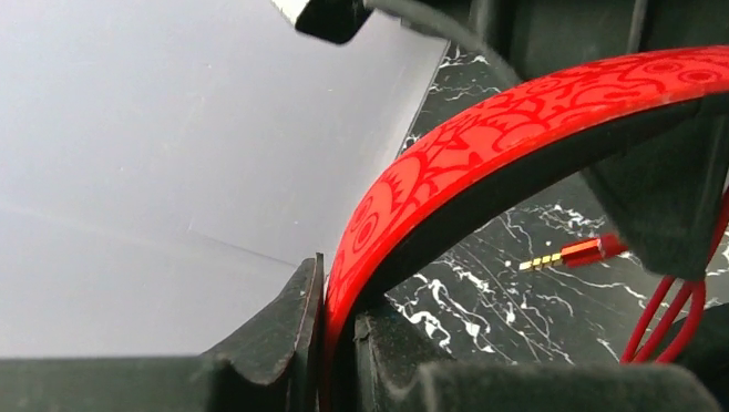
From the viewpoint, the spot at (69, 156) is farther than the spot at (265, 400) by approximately 19.5 inches.
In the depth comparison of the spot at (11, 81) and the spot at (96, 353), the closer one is the spot at (11, 81).
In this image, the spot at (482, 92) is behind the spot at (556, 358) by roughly 7.1 inches.
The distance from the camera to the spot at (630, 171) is 5.0 inches.
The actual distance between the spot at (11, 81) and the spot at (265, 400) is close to 23.9 inches.
